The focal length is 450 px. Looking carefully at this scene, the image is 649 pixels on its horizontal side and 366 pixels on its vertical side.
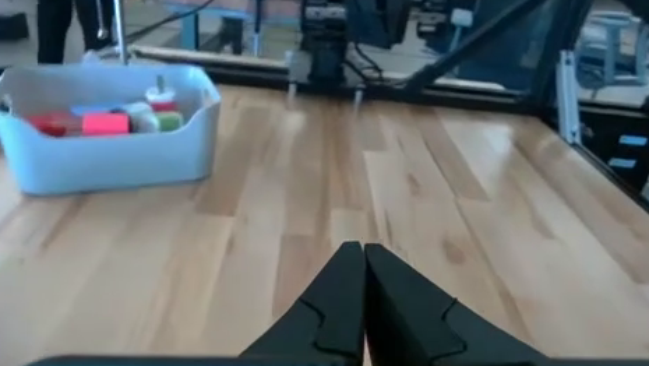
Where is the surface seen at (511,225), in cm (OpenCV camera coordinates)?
(16.8, 3.8, 40.7)

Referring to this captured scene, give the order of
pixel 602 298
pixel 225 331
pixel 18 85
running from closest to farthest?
pixel 225 331 → pixel 602 298 → pixel 18 85

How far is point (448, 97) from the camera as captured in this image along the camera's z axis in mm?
662

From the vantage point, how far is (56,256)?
0.29m

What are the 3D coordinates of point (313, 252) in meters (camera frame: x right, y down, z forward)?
(-0.009, 0.053, 0.345)

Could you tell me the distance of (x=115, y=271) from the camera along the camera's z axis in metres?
0.29

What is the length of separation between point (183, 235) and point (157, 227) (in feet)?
0.07

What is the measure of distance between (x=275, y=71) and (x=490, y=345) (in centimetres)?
62.5

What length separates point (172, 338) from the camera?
258mm

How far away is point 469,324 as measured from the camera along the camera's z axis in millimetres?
67

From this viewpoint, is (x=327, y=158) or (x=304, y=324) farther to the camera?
(x=327, y=158)

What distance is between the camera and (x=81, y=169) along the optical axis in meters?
0.36

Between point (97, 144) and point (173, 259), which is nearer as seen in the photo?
point (173, 259)

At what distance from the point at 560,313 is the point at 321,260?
0.17m

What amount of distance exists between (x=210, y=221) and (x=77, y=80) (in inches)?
9.13

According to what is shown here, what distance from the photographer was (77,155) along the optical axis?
360mm

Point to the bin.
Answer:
(101, 120)

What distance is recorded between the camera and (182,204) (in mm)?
371
